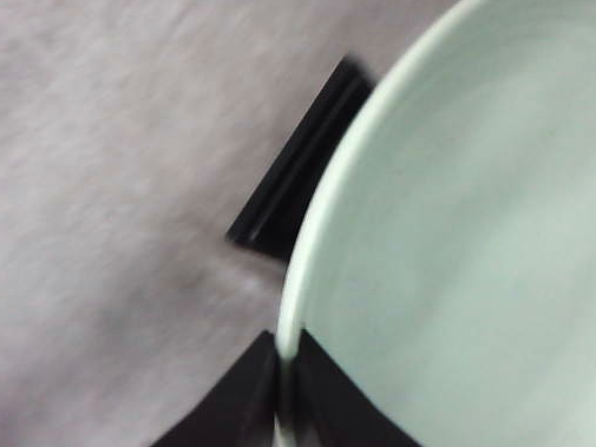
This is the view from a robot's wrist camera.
the rack at (301, 164) observed depth: 0.29 meters
the spot at pixel (472, 313) depth from viewpoint: 0.16 meters
measured distance the spot at pixel (517, 146) to the rack at (301, 164): 0.15 meters
sensor-to-spot at pixel (164, 136) distance: 0.43 meters
